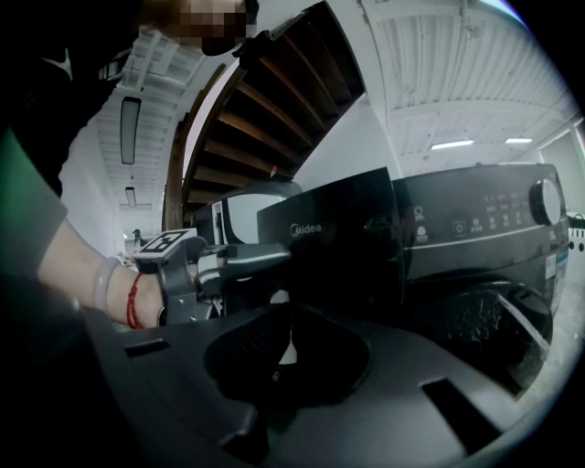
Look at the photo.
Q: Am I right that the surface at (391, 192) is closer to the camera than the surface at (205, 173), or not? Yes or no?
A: yes
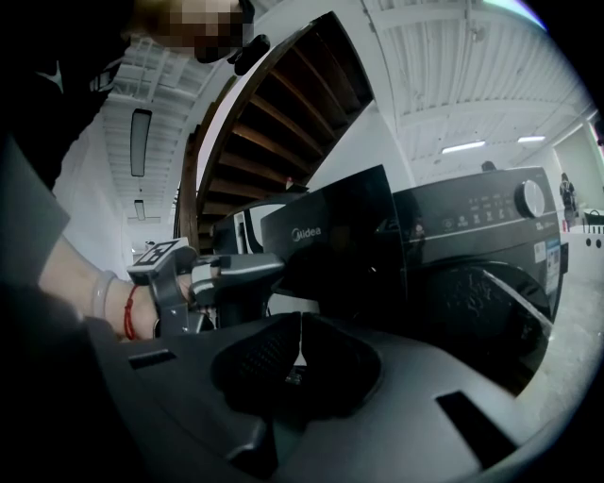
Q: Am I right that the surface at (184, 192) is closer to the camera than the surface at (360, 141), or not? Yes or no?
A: yes
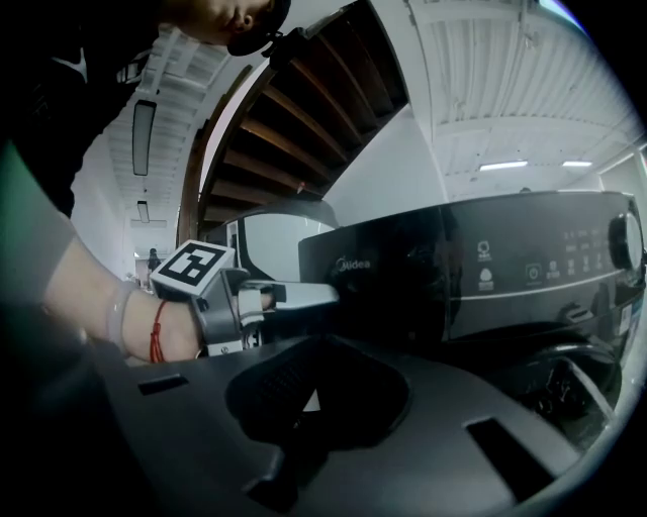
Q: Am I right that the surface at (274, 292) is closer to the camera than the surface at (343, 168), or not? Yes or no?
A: yes
